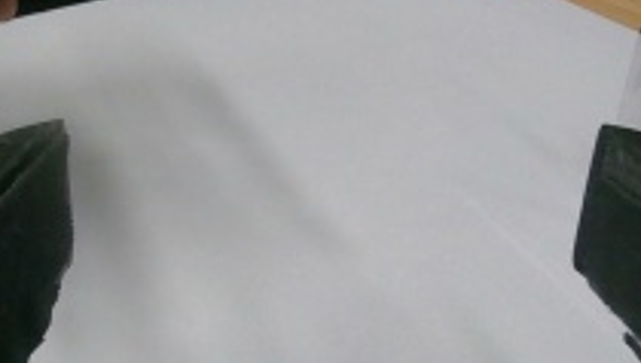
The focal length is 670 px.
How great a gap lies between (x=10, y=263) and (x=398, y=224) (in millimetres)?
273

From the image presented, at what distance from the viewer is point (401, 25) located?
509 millimetres

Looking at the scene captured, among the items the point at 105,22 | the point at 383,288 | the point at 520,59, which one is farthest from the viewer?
the point at 105,22

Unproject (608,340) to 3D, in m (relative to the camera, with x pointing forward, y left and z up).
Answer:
(0.283, -0.115, -0.063)

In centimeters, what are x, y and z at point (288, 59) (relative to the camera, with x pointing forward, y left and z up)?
(47.1, 2.4, 8.8)

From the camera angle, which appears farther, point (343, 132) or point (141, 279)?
point (343, 132)

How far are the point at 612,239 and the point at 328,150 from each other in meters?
0.299

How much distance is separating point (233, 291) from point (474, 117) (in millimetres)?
190

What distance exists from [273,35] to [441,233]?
23.9 cm

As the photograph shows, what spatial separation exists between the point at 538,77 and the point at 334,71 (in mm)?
133

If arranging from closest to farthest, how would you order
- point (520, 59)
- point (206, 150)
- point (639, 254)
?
point (639, 254)
point (206, 150)
point (520, 59)

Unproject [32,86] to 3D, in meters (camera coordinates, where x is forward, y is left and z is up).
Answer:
(0.451, 0.205, 0.067)

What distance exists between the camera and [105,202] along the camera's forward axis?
13.86 inches

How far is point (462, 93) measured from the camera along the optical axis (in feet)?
1.417

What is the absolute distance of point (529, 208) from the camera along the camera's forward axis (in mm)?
345

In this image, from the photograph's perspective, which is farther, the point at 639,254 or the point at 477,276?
the point at 477,276

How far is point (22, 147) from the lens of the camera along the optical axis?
0.266 ft

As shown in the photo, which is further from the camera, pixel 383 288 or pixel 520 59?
pixel 520 59

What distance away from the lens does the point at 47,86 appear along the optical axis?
1.476ft

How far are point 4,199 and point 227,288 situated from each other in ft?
0.784

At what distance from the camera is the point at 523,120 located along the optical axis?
40.6 cm

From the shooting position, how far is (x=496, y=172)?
36.7 centimetres

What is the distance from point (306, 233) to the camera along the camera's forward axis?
13.09 inches
